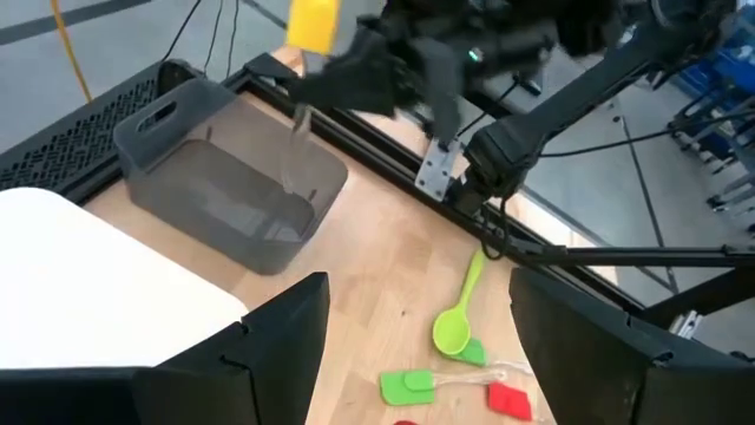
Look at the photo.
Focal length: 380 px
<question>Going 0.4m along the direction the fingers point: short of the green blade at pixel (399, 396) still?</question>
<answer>No</answer>
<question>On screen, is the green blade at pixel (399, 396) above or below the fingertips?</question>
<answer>Below</answer>
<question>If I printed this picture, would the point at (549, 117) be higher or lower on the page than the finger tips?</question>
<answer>Higher</answer>
